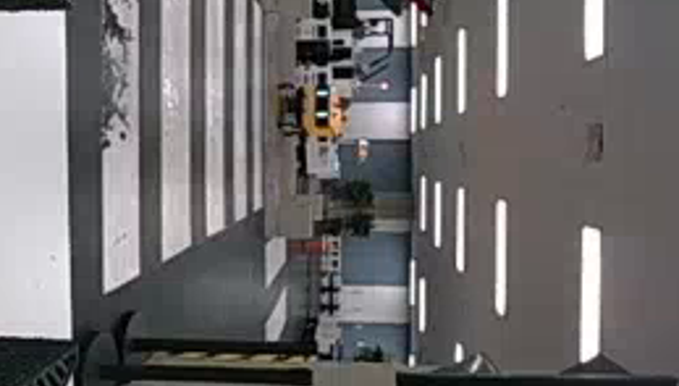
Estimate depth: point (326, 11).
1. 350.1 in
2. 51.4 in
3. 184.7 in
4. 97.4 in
1
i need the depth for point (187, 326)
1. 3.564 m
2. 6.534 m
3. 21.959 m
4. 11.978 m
1
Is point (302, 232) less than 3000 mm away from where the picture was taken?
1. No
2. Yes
1
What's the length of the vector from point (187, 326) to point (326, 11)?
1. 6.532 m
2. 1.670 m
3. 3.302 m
1
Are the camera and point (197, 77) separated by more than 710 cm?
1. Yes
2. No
2
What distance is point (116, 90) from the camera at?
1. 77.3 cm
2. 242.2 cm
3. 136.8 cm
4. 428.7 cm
2
